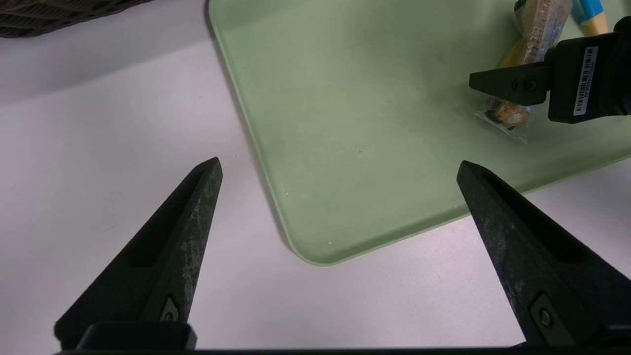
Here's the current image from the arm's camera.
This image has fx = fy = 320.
<question>Please give distance of the surface at (597,237) from the surface at (579,332).
(A) 0.74 m (B) 0.49 m (C) 0.33 m</question>
<answer>(C)</answer>
<question>Please give distance of the surface at (309,141) from the surface at (128,78).
(A) 0.29 m (B) 0.17 m</question>
<answer>(B)</answer>
<question>Please give distance of the surface at (463,225) from the surface at (229,176).
(A) 0.38 m (B) 0.22 m</question>
<answer>(B)</answer>
<question>Is the surface at (579,332) nearer the camera than the surface at (597,237) is?
(A) Yes (B) No</question>
<answer>(A)</answer>
